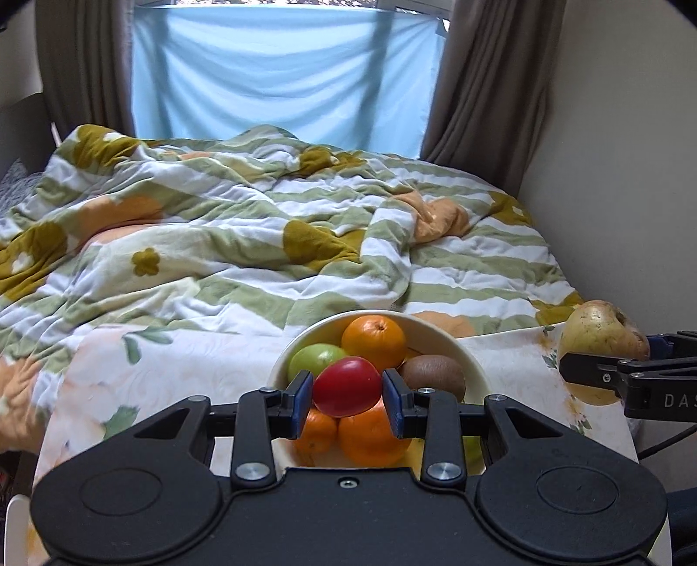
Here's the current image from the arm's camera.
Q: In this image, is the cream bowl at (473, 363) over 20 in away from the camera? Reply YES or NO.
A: NO
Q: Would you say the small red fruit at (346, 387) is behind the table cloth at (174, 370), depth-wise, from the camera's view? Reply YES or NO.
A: NO
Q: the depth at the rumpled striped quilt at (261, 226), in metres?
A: It's roughly 0.646 m from the lens.
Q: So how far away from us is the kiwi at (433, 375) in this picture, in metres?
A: I'd say 0.253 m.
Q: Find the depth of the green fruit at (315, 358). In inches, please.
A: Somewhere near 9.5 in.
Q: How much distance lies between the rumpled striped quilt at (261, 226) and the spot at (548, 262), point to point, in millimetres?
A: 739 mm or so.
